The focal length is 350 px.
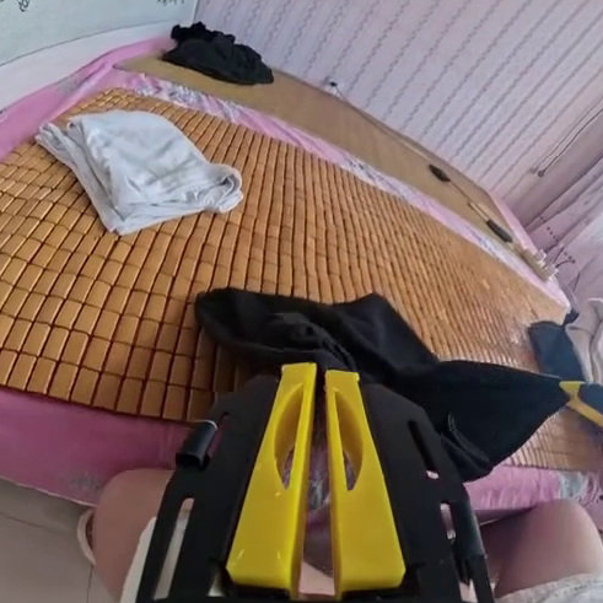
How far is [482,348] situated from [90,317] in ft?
2.97

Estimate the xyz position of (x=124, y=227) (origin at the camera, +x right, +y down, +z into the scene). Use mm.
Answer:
(-302, -134, 555)

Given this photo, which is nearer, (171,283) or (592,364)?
(171,283)

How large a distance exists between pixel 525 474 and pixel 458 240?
967 millimetres

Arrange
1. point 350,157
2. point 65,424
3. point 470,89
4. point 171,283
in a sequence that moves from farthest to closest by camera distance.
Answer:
point 470,89
point 350,157
point 171,283
point 65,424

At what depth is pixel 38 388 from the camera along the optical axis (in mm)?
342

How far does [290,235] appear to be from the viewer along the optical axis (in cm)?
76.2

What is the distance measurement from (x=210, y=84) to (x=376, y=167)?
799 millimetres

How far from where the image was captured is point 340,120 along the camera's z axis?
1.72 m

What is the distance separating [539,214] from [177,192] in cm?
311.0

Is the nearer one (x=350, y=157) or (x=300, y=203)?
(x=300, y=203)

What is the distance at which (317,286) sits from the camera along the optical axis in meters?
0.68

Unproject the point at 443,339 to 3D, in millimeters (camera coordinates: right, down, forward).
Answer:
(342, 84, 785)

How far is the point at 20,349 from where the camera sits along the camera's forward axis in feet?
1.19

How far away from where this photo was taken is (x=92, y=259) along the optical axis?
49.7cm

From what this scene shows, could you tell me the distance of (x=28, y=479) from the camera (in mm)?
350

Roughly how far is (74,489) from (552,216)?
135.11 inches

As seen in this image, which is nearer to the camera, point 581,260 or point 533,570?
point 533,570

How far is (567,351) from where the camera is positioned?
947 mm

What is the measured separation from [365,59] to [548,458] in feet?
7.75

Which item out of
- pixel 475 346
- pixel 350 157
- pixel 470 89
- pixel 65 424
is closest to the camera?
pixel 65 424

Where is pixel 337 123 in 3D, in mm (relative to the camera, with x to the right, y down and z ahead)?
(165, -910, 1659)

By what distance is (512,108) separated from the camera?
2.07 meters
